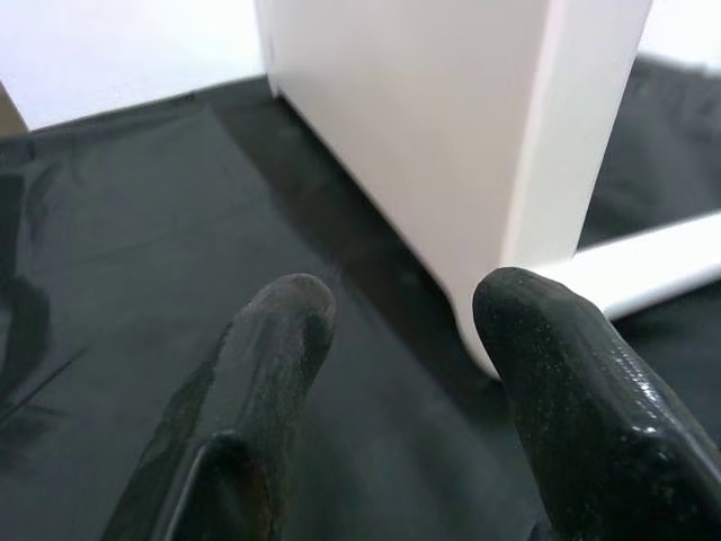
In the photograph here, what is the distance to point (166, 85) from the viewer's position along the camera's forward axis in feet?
1.821

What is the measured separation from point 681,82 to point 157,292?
0.567 metres

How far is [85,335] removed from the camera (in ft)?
0.794

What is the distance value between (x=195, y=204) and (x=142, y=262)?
0.237 feet

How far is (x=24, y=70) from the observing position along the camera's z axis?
48.4cm

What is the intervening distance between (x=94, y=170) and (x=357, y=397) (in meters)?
0.348

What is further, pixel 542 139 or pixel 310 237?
pixel 310 237

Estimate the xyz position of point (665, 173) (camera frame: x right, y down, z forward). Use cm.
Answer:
(23.0, -7.3, 34.5)

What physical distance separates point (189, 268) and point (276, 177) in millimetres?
124

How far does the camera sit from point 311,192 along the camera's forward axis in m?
0.350

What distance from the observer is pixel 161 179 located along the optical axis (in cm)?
38.5

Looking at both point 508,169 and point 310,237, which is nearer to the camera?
point 508,169

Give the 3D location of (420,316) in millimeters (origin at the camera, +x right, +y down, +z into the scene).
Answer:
(29, 24, 236)

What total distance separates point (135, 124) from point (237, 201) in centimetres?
24.1

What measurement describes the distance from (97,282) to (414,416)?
0.211 metres

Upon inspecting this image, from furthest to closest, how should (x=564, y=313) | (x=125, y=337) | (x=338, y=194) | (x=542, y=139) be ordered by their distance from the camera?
1. (x=338, y=194)
2. (x=125, y=337)
3. (x=542, y=139)
4. (x=564, y=313)

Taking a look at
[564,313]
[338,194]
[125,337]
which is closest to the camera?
[564,313]

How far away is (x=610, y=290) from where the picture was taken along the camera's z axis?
0.660 feet

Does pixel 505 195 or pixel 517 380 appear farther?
pixel 505 195

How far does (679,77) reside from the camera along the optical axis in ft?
1.690

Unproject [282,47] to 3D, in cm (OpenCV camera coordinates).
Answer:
(-8.1, -22.0, 45.3)

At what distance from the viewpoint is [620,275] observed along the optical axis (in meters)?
0.205

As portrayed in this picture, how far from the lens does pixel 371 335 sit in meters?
0.229
